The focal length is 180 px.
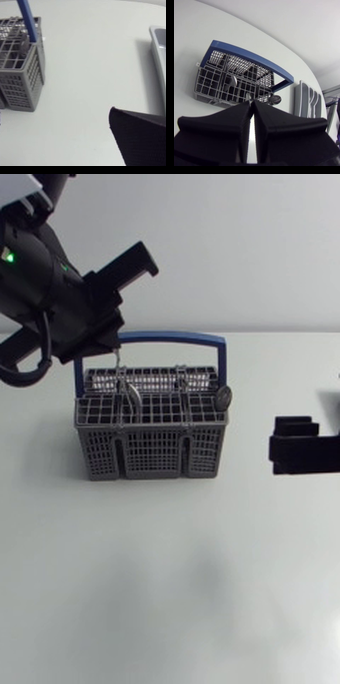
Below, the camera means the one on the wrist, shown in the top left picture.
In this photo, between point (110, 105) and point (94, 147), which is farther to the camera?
point (110, 105)

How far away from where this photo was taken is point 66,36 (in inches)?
18.92

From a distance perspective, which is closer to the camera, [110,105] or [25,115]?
[25,115]

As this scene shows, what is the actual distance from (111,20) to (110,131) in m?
0.37

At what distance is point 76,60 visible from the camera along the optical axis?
1.391 ft

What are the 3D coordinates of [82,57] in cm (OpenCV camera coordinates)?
(-0.2, -6.3, 43.1)

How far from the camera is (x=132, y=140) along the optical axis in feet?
0.27

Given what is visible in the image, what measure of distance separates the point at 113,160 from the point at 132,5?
55.2 centimetres

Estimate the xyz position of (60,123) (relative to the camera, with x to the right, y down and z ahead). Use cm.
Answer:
(-4.0, 7.5, 31.9)

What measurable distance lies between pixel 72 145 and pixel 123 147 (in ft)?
0.72

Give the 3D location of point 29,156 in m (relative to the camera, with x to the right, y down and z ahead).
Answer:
(-0.086, 0.127, 0.276)

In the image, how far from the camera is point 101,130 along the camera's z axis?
1.031 feet

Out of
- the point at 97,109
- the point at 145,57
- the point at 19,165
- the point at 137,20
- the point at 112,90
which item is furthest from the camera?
the point at 137,20

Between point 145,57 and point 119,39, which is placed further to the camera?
point 119,39

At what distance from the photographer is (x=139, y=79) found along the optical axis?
0.39 meters

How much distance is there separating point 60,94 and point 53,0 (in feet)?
1.44

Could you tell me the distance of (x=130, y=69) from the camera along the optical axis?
40.9 cm

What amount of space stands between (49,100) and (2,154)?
0.462 ft

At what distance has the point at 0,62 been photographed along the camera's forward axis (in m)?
0.25

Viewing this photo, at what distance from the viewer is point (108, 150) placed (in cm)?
29.1

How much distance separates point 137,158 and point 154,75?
0.36m

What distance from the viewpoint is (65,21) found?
53.1 cm

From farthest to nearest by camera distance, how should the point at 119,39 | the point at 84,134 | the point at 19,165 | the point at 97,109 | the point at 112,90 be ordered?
1. the point at 119,39
2. the point at 112,90
3. the point at 97,109
4. the point at 84,134
5. the point at 19,165
